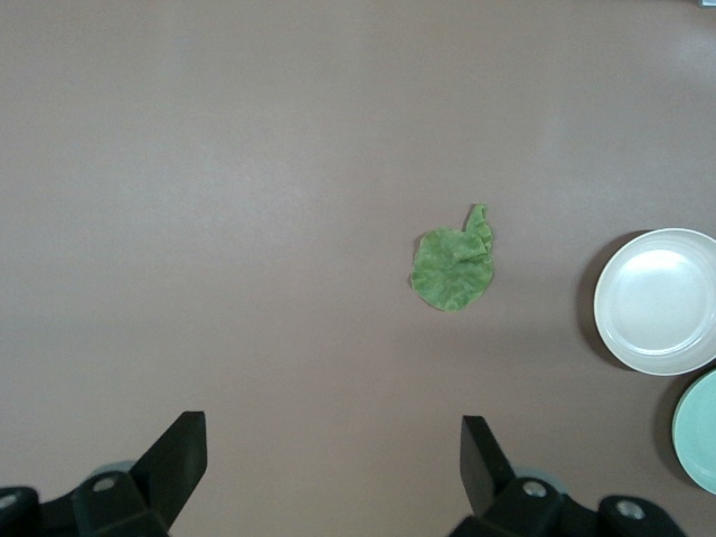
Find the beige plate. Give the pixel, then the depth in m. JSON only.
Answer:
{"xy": [657, 299], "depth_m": 0.587}

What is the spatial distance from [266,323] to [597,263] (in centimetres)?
46.6

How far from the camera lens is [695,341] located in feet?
1.934

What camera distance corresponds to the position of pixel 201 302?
23.87 inches

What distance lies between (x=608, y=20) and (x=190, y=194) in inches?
23.72

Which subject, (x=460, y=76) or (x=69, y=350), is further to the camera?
(x=69, y=350)

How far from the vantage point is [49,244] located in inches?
23.68

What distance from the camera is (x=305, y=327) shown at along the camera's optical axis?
0.607m

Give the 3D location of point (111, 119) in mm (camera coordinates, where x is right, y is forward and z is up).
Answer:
(-341, 585, 210)

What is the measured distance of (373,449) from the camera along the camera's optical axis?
62.2 centimetres

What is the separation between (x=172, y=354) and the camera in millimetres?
614

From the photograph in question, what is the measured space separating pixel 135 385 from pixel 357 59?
0.549 meters

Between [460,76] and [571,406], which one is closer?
[460,76]

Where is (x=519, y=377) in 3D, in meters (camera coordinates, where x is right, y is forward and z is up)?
(0.223, 0.610, -0.147)

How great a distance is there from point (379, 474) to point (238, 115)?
1.776 ft

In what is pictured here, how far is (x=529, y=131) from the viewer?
58.0cm

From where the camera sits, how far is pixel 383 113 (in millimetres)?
580
